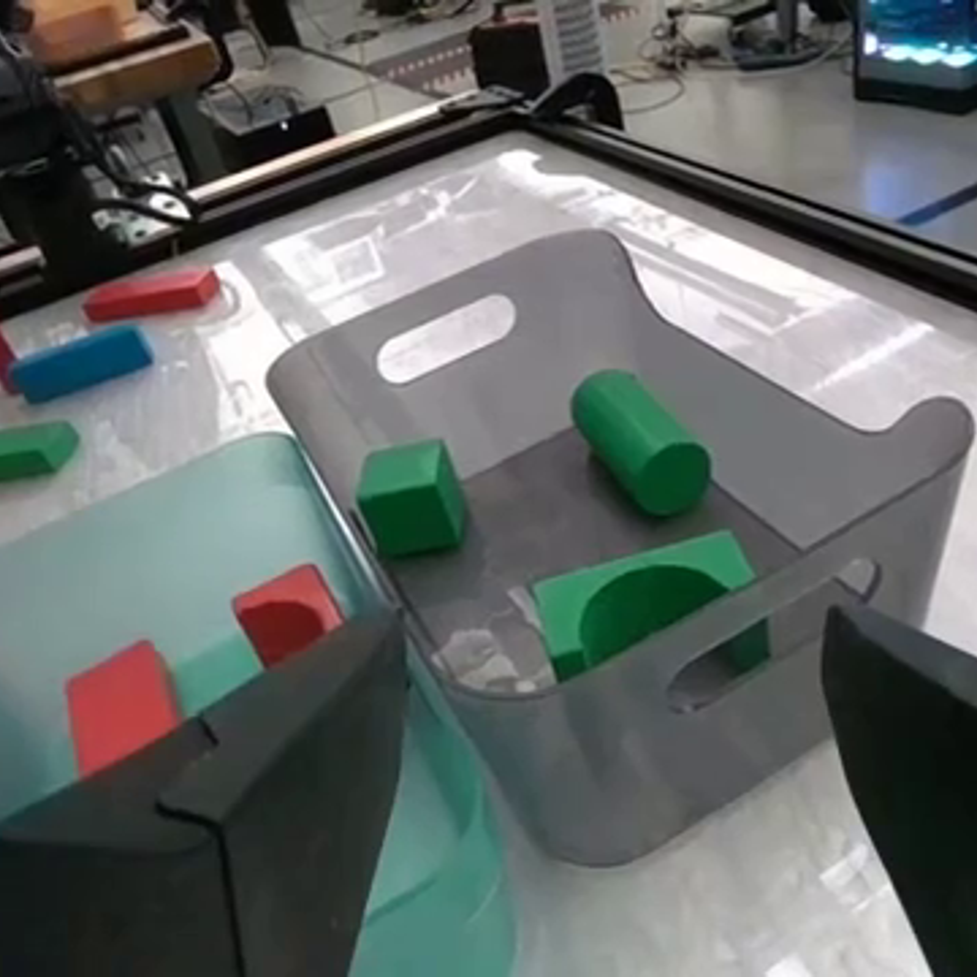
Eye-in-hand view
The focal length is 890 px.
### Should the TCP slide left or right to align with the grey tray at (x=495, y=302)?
left

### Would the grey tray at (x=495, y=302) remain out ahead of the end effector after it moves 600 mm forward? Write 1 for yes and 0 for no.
0

